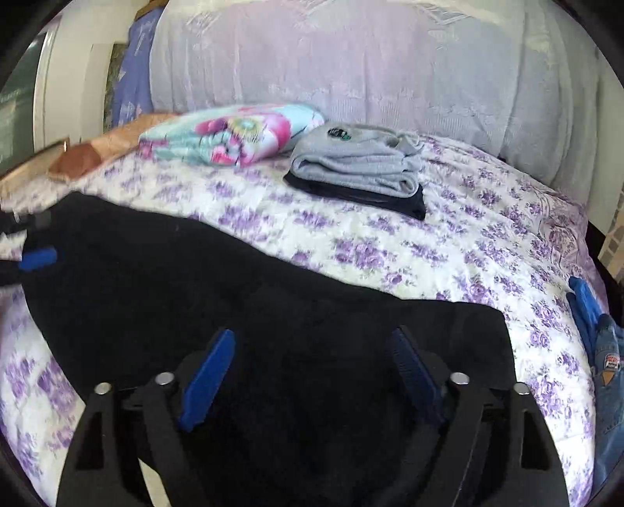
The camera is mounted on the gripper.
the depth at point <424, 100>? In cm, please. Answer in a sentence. I'd say 54.6 cm.
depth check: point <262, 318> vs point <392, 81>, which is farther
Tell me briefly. Point <392, 81>.
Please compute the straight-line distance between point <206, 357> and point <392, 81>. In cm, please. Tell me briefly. Close to 82.7 cm.
